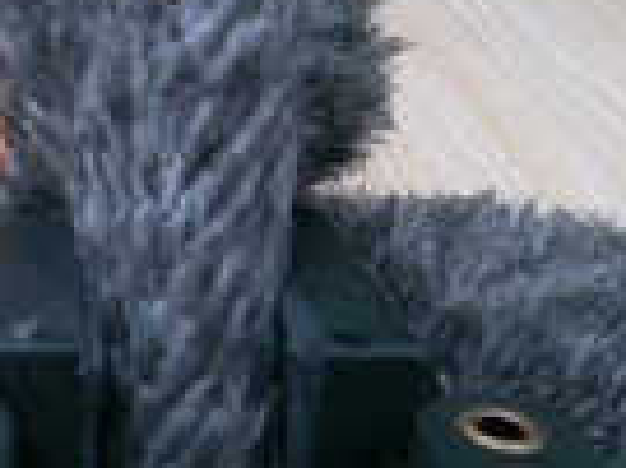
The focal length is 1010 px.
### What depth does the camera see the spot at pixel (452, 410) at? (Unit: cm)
7.5 cm

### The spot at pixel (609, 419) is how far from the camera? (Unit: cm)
10.2 cm

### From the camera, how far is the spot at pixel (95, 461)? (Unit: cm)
7.4 cm

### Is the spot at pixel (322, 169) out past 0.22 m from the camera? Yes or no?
no

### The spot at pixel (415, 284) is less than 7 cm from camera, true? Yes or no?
no

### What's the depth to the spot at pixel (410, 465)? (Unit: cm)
7.2 cm

